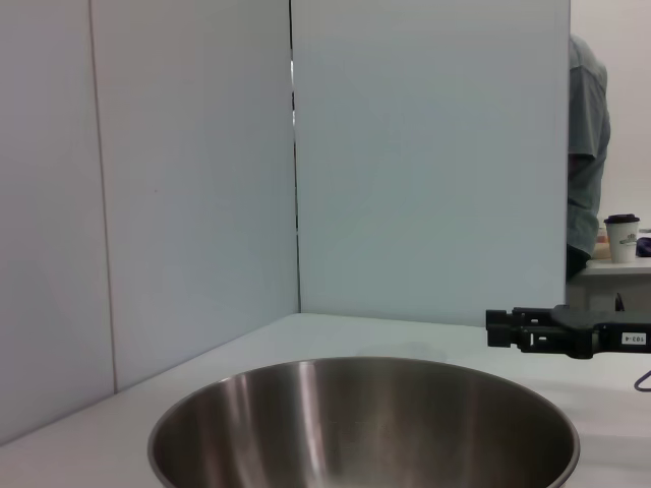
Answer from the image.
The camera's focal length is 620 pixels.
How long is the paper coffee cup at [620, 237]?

around 0.12 m

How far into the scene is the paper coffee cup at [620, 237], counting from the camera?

around 1.56 m

